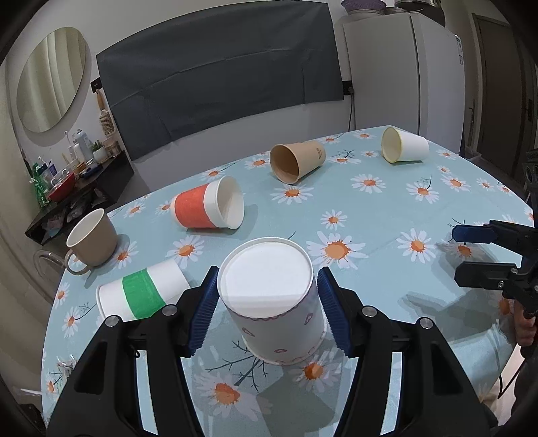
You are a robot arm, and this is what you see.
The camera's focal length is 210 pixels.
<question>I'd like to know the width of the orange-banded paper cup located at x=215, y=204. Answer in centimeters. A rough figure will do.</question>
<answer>6 centimeters</answer>
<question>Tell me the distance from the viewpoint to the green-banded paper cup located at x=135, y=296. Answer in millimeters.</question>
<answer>144 millimeters</answer>
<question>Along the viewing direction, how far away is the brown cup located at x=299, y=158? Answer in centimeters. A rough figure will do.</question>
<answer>31 centimeters</answer>
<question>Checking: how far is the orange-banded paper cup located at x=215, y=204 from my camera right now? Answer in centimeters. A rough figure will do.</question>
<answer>24 centimeters</answer>
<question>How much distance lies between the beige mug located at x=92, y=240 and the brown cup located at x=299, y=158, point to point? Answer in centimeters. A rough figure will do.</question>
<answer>36 centimeters</answer>
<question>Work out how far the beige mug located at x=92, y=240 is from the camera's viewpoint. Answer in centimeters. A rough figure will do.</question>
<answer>24 centimeters</answer>
